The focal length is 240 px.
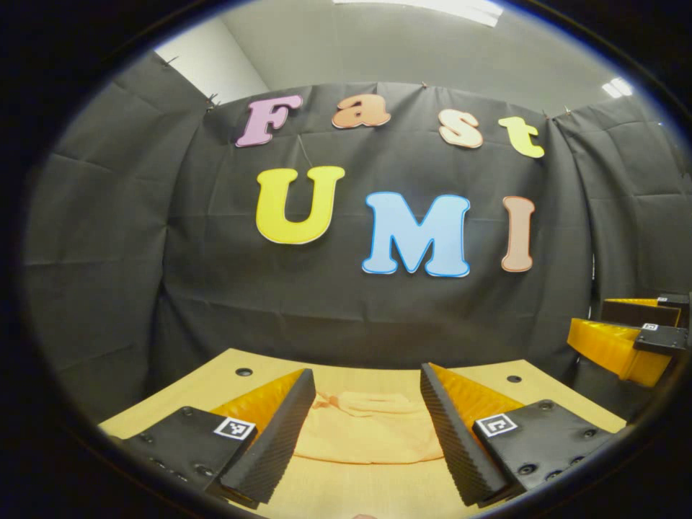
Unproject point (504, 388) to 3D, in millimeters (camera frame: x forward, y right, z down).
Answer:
(524, 481, 453)

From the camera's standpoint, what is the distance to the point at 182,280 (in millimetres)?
884

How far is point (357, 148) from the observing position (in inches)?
33.49

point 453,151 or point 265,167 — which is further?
point 265,167

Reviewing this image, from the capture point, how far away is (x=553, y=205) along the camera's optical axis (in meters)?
0.695

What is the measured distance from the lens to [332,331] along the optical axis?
80.7cm

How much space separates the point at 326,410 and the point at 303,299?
43.9 cm

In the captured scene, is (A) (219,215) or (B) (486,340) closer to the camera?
(B) (486,340)

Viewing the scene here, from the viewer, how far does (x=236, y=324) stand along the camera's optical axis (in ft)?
2.781

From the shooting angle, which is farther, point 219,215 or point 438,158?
point 219,215

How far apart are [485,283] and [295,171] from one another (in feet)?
2.785

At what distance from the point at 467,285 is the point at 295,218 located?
662 mm

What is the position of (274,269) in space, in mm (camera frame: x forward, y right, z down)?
(848, -260, 37)

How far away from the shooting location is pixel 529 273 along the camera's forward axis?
721 millimetres

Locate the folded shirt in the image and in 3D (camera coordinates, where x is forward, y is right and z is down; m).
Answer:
(366,436), at (0.394, 0.030, 0.437)

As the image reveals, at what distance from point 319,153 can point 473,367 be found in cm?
109.1

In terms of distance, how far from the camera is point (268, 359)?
77.8 centimetres

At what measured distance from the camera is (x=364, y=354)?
0.787 metres

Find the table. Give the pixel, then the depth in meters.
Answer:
(222, 378), 0.595 meters
